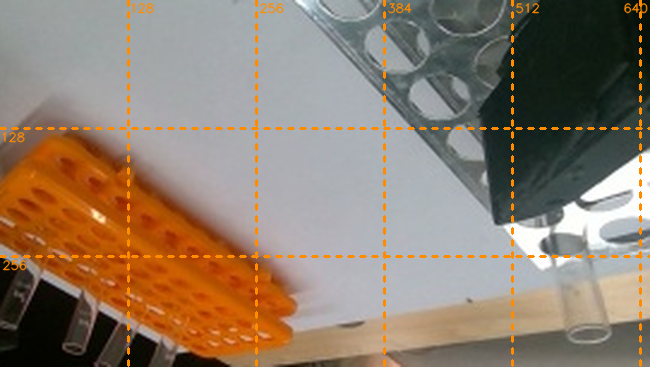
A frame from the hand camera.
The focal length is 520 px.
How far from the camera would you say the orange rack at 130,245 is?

34.3 cm

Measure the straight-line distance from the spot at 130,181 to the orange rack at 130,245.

4.4 cm

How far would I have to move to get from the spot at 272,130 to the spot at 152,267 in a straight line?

14.3 cm

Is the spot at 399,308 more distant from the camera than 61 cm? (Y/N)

N

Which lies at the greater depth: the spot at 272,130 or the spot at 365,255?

The spot at 365,255

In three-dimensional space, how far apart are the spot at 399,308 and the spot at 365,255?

8.1 cm

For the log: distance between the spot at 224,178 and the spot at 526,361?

193.6 cm

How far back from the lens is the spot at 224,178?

34.8 cm

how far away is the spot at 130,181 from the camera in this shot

34.3 cm

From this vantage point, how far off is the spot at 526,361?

197.1 cm

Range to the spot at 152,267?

36.5 cm

